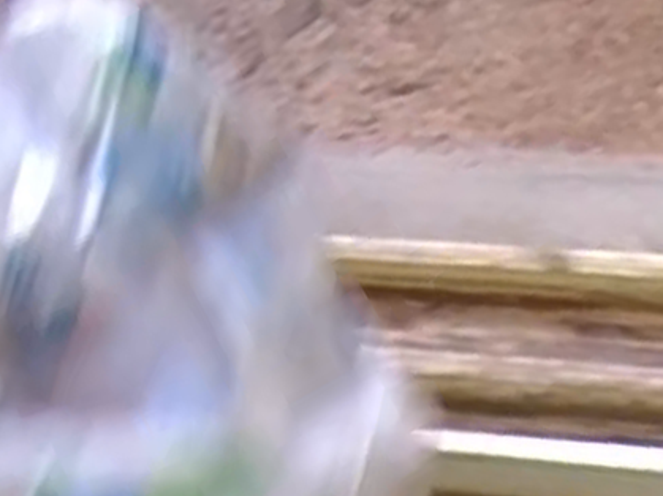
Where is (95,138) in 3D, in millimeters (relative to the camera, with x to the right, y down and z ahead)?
(-58, -27, 309)

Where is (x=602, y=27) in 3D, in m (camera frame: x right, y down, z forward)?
(0.459, -0.375, 2.195)

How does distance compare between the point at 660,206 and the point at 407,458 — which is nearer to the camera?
the point at 407,458

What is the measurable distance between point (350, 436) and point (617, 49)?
1967 mm

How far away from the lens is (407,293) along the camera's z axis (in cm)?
48.3

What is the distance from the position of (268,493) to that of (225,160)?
0.101 metres

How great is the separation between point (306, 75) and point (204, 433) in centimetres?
193.1

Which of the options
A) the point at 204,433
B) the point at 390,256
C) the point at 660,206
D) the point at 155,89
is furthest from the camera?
the point at 660,206

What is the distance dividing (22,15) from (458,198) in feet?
0.865

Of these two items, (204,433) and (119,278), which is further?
(119,278)

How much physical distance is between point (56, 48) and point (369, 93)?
1.854 m

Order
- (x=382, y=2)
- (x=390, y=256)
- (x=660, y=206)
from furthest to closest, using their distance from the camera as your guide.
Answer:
(x=382, y=2) > (x=660, y=206) > (x=390, y=256)

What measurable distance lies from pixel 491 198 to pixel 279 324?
0.849 ft

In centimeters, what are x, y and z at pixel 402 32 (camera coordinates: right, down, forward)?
(12.3, -37.8, 223.4)

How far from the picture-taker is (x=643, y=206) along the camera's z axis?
542 millimetres

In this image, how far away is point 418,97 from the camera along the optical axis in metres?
2.126

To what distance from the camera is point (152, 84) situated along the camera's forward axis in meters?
0.310

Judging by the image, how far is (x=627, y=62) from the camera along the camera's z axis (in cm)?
214.0

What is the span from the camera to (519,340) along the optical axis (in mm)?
480

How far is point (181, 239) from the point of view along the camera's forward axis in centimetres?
32.6

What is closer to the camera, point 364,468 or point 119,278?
point 364,468

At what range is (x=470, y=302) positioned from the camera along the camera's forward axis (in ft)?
1.590

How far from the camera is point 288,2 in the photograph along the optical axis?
227.5 centimetres
